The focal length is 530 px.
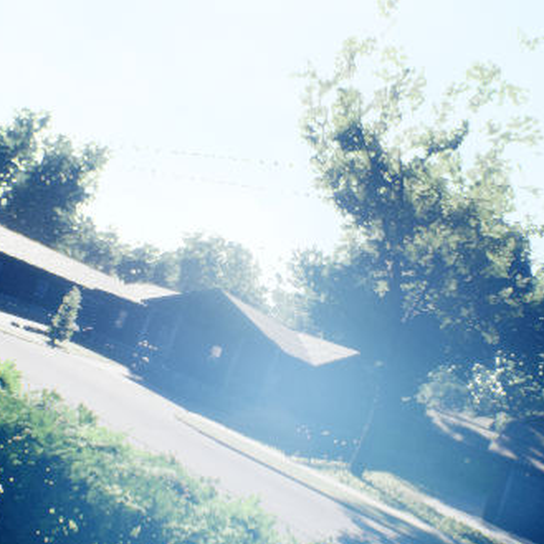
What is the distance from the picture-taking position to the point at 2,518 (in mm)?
5462

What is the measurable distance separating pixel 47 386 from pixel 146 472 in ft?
47.0

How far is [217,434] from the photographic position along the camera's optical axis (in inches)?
812

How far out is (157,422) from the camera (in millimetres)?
18703

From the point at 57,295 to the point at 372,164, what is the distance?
3515 centimetres

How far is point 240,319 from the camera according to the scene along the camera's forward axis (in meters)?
31.2

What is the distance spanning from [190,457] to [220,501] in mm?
10471

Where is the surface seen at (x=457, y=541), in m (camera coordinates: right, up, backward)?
(6.27, -9.17, -17.20)

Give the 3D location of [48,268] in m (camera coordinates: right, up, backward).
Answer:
(-20.24, 0.08, -48.01)

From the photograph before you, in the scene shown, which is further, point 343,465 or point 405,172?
point 343,465

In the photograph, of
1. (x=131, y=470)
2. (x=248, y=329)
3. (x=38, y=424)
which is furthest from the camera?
(x=248, y=329)

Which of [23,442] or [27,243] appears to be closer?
[23,442]

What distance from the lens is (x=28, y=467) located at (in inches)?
219

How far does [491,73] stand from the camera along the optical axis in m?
20.6

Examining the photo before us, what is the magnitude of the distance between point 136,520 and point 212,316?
90.6 feet

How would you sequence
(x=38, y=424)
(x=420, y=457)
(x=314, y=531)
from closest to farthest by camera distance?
(x=38, y=424)
(x=314, y=531)
(x=420, y=457)

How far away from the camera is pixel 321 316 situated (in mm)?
61742

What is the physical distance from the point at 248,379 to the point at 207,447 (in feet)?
57.9

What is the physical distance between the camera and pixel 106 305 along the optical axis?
4393 cm

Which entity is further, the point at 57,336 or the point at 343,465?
the point at 57,336

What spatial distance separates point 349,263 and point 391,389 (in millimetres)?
13912

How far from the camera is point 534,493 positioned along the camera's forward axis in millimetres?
25610

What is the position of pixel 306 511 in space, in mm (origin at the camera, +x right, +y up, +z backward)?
(941, -6536, -13810)
